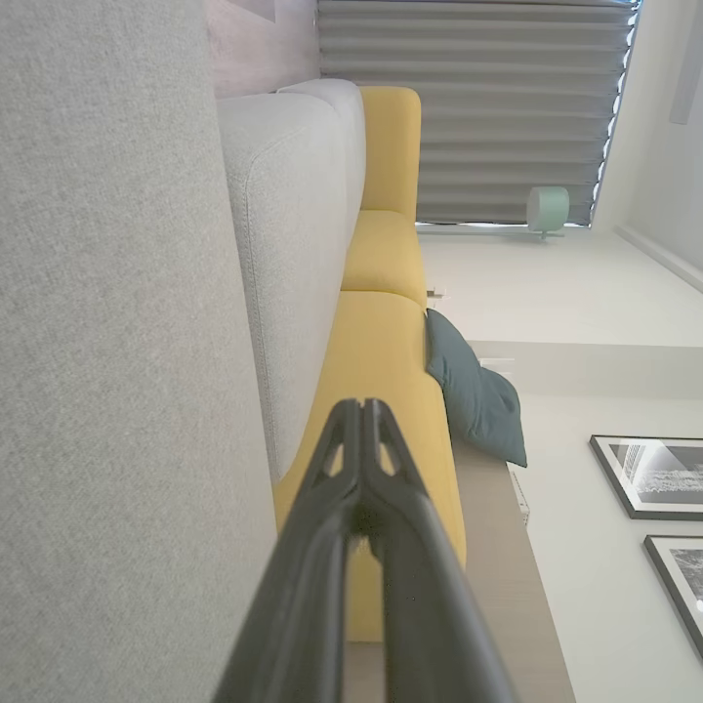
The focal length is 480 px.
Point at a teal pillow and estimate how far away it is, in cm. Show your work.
Pixel: (475, 391)
Edges: (448, 321), (502, 461)
Span in pixels = √((502 − 448)² + (461 − 321)²) = 150 px
Real span ≈ 46.7 cm
Depth = focal length × real span / span in pixels = 480 × 46.7 / 150 = 149.4 cm
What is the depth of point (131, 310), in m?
0.225
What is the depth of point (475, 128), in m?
3.358
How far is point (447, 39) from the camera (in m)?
3.076
